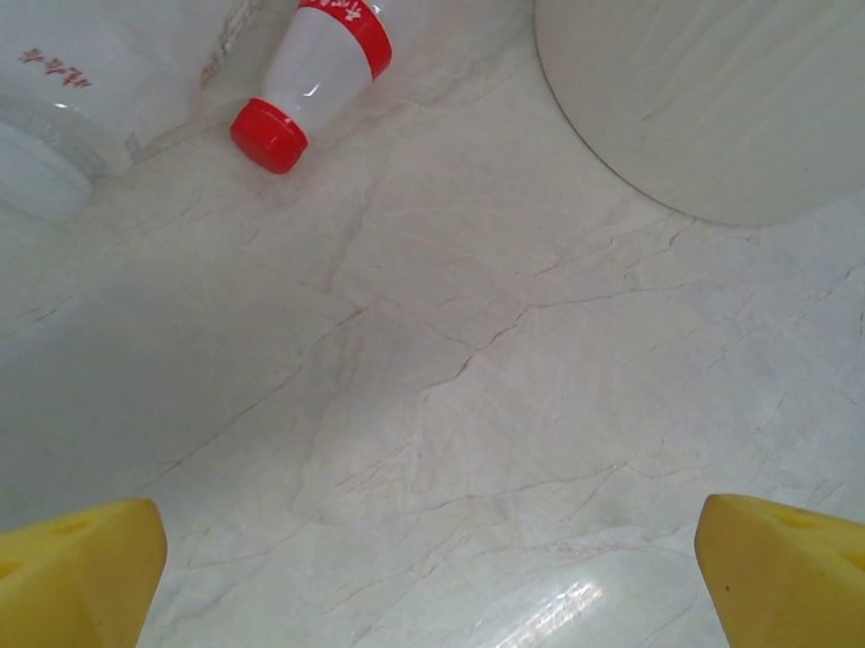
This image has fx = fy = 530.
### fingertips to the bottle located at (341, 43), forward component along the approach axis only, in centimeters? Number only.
18

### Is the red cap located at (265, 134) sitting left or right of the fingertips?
left

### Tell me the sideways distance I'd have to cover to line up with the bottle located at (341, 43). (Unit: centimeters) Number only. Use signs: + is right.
-4

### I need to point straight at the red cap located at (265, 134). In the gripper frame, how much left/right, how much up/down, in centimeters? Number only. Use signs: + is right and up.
[-7, 5]

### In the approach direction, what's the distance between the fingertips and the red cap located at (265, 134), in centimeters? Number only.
16

